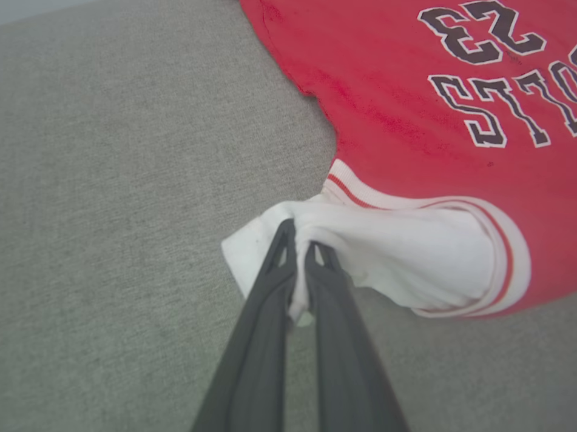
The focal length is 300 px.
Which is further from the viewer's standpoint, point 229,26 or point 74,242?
point 229,26

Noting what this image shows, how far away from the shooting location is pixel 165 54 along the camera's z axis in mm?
245

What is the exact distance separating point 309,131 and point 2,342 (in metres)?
0.202

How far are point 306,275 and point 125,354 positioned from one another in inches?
4.66

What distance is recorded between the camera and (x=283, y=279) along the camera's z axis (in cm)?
7.8

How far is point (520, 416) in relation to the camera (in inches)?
5.11

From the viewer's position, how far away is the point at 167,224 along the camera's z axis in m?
0.173

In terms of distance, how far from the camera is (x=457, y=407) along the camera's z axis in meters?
0.134

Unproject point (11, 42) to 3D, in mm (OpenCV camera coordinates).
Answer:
(-275, -171, 292)

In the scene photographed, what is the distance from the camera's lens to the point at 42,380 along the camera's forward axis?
14.5 centimetres

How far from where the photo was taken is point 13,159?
204 millimetres

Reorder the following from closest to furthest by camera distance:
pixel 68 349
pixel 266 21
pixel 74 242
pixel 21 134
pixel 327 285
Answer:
1. pixel 327 285
2. pixel 68 349
3. pixel 74 242
4. pixel 21 134
5. pixel 266 21

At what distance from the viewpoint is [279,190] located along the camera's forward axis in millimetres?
178

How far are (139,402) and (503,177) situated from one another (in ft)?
0.757

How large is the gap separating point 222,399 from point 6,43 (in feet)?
1.357

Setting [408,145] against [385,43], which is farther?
[385,43]

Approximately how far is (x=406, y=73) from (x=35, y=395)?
29.0 cm

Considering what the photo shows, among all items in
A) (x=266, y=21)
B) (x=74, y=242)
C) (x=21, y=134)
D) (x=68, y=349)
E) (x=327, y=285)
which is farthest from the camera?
(x=266, y=21)

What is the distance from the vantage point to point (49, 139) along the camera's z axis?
0.209 m

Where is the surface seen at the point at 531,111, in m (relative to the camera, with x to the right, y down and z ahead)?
(0.173, -0.075, 0.191)

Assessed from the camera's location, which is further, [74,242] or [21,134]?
[21,134]

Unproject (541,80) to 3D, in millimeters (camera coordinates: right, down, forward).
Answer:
(195, -104, 203)

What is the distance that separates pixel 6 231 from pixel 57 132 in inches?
2.96
